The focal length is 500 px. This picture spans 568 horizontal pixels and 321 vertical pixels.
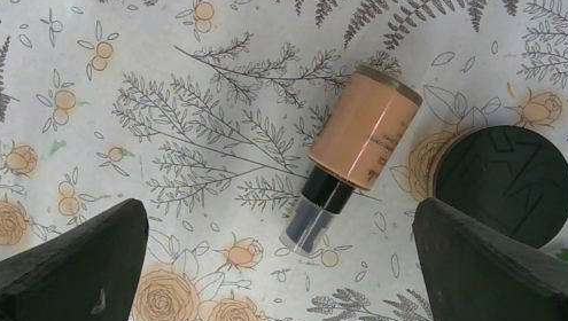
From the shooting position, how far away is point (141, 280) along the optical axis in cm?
28.3

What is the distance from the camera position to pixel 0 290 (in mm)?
79

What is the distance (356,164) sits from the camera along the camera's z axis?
229mm

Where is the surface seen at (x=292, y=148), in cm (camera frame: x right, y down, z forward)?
(0.4, -0.7, 26.8)

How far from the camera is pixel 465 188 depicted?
0.233m

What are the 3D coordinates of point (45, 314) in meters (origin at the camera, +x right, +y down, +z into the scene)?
(-0.042, 0.027, 0.087)

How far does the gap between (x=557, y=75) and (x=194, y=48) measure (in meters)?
0.189

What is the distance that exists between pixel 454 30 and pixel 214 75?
0.129m

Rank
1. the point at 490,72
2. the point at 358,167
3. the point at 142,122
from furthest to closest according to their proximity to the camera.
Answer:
the point at 142,122 > the point at 490,72 > the point at 358,167

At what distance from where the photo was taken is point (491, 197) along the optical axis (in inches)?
9.09

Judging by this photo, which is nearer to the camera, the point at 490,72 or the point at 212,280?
the point at 490,72

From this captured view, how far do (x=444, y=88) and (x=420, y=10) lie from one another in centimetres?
4.2

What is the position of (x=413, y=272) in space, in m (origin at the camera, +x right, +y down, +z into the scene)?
(0.069, 0.059, 0.265)

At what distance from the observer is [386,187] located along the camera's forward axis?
10.37 inches

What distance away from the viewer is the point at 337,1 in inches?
10.19

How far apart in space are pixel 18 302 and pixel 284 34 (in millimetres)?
210

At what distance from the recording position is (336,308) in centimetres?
27.2

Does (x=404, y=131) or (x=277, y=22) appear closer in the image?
(x=404, y=131)

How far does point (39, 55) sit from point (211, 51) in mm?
101

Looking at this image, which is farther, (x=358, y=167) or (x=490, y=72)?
(x=490, y=72)

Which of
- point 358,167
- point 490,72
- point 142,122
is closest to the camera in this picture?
point 358,167

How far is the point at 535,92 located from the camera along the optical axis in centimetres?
25.1

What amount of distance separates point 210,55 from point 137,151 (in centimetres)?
6.8
